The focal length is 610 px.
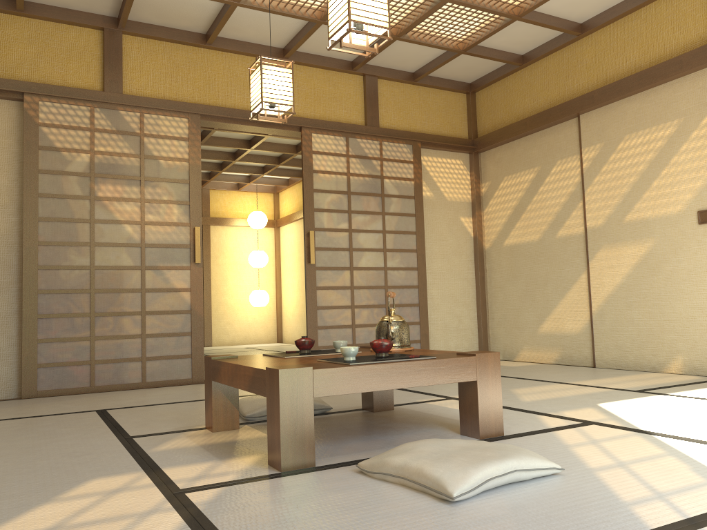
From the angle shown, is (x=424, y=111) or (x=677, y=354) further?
(x=424, y=111)

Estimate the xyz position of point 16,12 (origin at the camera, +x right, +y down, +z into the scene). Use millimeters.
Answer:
(-2560, -1915, 4647)

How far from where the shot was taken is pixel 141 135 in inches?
195

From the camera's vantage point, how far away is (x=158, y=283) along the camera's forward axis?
4926 mm

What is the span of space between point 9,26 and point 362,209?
324 cm

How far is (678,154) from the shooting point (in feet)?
15.2

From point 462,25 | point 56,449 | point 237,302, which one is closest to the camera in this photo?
point 56,449

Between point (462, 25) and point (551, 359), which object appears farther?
point (551, 359)

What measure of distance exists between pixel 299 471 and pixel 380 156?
4.33m

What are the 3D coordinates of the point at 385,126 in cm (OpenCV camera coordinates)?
(33, -140, 621)

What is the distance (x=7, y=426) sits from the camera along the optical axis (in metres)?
3.22

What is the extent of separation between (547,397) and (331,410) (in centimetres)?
127

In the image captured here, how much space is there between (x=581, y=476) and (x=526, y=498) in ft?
1.01

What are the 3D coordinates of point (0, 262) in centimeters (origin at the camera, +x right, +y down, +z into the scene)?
(-260, -2, 450)

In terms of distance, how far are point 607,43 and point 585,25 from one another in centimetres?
28

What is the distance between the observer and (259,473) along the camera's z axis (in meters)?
2.10

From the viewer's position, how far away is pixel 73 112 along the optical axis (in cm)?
473

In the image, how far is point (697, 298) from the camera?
449cm

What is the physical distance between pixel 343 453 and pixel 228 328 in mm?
9236

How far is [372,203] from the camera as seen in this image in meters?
5.94

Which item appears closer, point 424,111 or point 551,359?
point 551,359

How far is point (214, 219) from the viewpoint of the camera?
36.9 feet

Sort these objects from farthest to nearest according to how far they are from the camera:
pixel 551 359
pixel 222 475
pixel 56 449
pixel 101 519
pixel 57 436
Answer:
pixel 551 359
pixel 57 436
pixel 56 449
pixel 222 475
pixel 101 519
